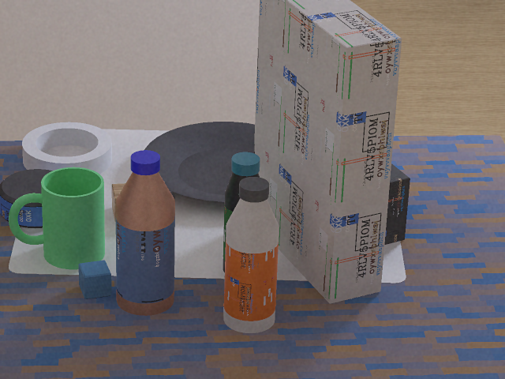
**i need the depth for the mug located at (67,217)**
1.73 m

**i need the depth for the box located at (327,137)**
1.65 m

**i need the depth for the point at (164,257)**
1.66 m

